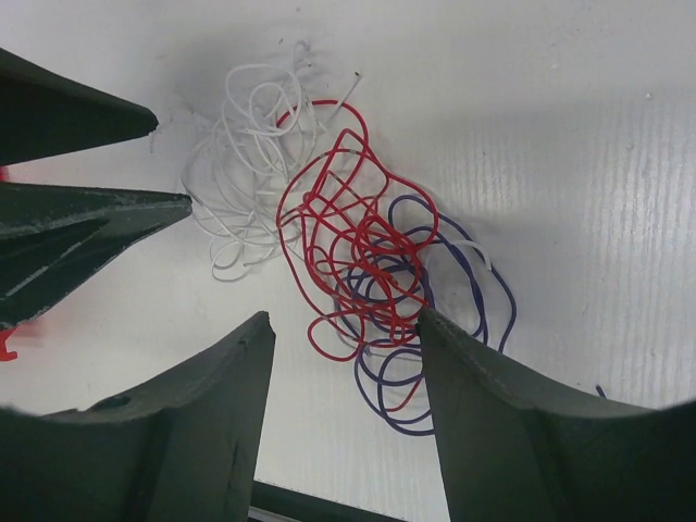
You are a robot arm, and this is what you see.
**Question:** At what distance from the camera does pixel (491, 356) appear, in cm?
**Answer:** 9.7 cm

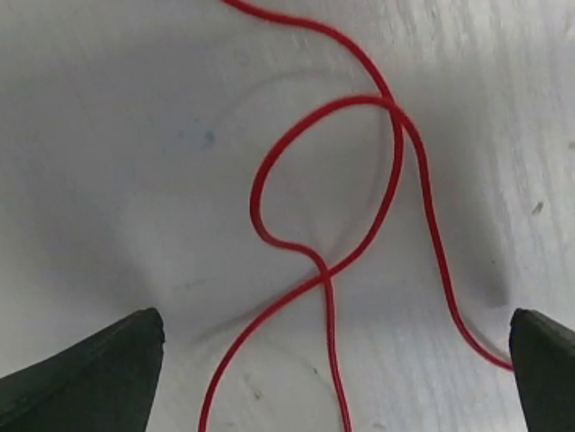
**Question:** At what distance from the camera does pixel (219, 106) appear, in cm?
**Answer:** 13.5 cm

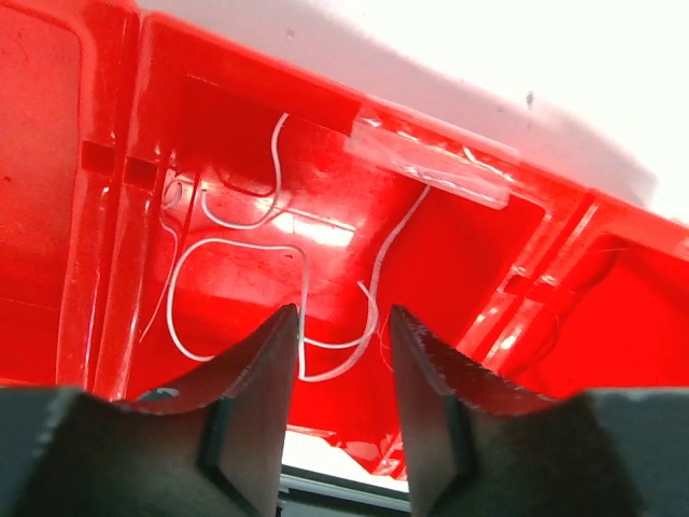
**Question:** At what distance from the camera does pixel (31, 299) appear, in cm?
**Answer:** 20.2 cm

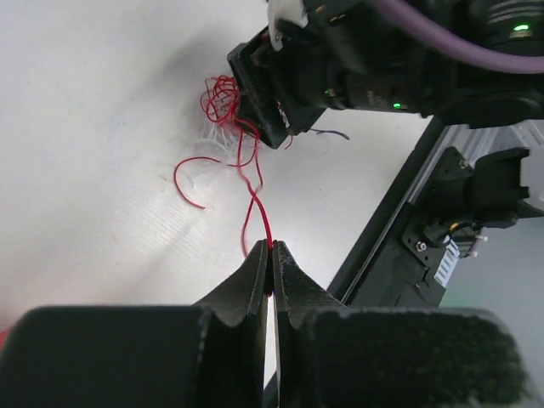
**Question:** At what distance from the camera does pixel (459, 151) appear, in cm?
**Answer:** 54.0 cm

